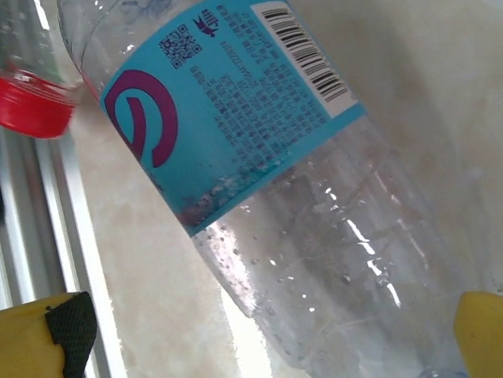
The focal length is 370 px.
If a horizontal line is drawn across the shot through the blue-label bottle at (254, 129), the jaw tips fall below it.
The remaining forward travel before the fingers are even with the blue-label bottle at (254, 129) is 1.8 cm.
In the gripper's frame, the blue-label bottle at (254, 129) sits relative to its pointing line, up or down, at 4.2 cm up.
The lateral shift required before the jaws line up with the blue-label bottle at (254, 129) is 0.5 cm left.
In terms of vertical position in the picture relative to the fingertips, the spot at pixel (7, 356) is further down.
